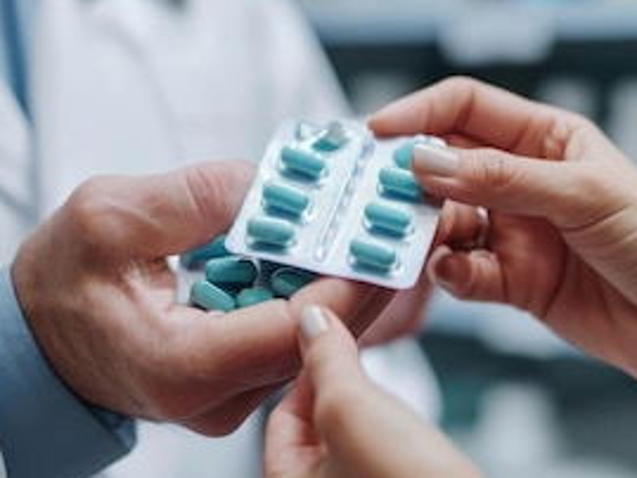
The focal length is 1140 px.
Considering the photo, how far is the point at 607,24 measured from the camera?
46.0 inches

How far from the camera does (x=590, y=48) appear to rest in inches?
61.4

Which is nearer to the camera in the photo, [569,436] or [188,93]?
[188,93]

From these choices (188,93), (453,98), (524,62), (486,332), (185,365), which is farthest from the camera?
(524,62)

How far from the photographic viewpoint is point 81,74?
800mm

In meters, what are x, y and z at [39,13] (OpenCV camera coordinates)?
(-0.20, -0.16, 0.81)

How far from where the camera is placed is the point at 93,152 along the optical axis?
792mm

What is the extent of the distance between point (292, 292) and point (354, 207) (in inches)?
2.5

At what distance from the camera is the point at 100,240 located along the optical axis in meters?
0.56

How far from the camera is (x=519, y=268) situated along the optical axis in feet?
2.39

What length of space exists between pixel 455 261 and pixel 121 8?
0.33 metres

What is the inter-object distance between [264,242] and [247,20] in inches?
17.0

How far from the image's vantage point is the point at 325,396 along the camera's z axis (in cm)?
48

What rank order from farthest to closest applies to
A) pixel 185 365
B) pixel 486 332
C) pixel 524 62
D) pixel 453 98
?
pixel 524 62, pixel 486 332, pixel 453 98, pixel 185 365

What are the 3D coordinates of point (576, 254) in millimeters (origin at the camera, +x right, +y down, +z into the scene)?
(160, 10, 702)

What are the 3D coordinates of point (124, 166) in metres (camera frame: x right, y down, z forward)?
(-0.14, -0.05, 0.82)

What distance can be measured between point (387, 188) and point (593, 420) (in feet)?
3.30

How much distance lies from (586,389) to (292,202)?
43.5 inches

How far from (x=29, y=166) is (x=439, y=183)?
0.98ft

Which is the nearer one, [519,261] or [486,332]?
[519,261]

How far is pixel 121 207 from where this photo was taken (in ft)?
1.84

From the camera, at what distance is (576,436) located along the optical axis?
4.93ft
